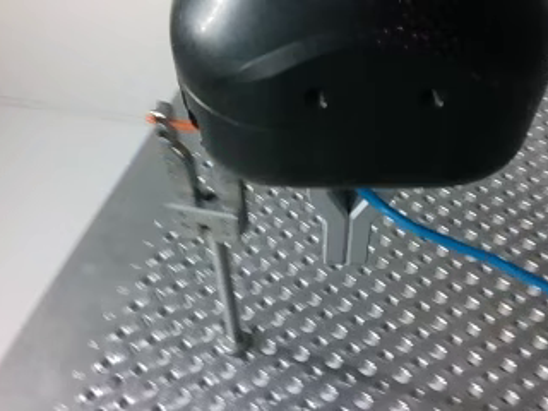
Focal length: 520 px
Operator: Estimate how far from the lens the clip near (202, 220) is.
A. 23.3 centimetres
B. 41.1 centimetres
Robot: A
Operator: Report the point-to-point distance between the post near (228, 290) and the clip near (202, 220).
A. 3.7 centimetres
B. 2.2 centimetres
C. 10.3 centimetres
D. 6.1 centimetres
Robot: D
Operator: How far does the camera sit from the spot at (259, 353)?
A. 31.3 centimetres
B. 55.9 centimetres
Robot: A
